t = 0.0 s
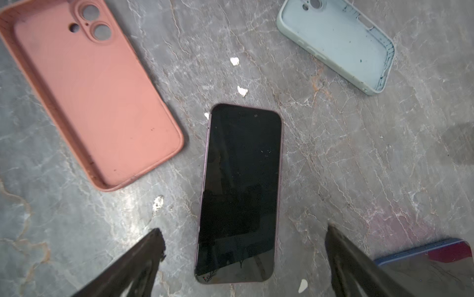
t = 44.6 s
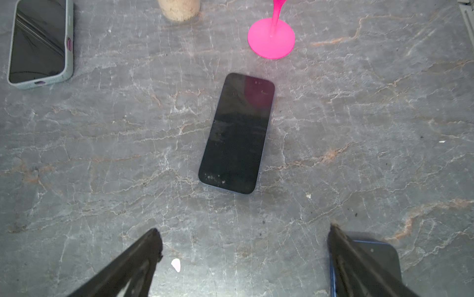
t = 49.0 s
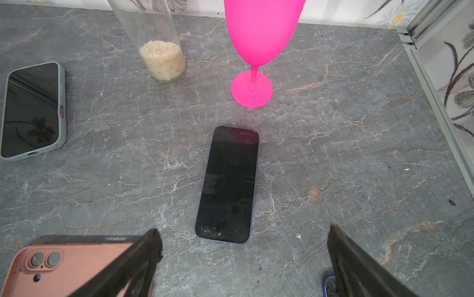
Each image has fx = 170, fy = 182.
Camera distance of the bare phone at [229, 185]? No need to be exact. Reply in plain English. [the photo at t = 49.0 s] The camera is 23 cm from the bare phone at [229, 185].
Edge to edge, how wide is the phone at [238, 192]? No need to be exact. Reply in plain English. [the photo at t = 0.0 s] Approximately 7 cm.
